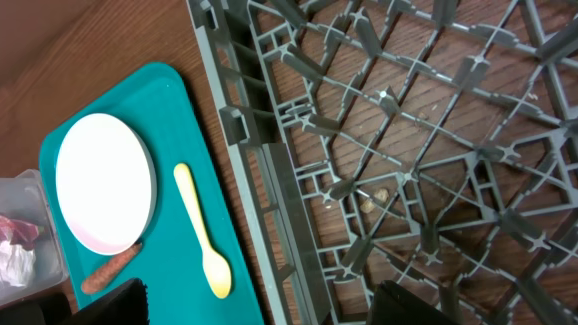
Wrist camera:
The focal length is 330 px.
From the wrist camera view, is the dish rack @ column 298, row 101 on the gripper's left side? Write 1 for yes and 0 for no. 0
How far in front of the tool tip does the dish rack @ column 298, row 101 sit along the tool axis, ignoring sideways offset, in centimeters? 23.4 centimeters
